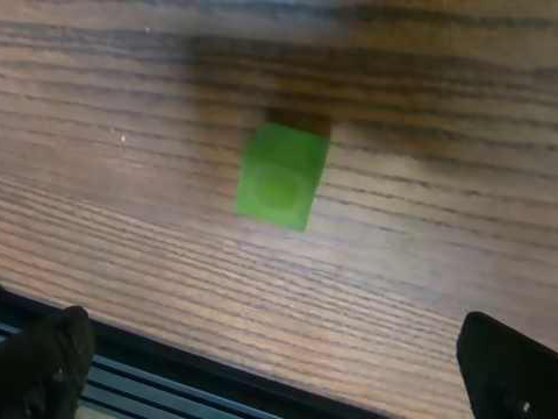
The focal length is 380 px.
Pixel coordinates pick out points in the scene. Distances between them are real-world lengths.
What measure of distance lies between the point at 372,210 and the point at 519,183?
0.167ft

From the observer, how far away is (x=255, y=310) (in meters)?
0.191

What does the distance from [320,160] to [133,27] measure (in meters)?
0.082

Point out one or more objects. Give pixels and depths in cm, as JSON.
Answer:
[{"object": "green cube", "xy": [280, 176], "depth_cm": 12.2}, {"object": "wooden table", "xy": [507, 139], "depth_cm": 12.7}, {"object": "black rail", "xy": [135, 384], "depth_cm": 22.6}]

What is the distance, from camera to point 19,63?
0.492 ft

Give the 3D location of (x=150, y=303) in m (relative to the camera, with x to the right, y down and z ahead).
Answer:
(-0.070, 0.051, 0.205)

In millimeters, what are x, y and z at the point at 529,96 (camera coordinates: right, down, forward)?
(78, -35, 120)

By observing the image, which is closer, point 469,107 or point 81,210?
point 469,107

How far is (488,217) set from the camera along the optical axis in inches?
5.59

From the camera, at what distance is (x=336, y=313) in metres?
0.181

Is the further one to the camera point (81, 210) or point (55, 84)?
point (81, 210)

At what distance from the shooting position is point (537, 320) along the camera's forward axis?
0.160 m

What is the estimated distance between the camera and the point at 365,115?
0.436 ft

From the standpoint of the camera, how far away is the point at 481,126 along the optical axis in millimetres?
127

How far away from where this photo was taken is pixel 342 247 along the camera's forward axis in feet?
0.531

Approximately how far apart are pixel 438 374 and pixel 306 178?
0.133 metres

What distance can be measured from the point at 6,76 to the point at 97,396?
0.197 m

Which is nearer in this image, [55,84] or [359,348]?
[55,84]
